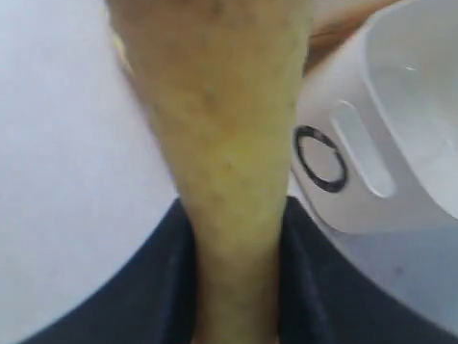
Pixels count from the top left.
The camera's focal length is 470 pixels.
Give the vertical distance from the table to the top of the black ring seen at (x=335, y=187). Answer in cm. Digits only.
8.1

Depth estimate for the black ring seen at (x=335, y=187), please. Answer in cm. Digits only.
39.7

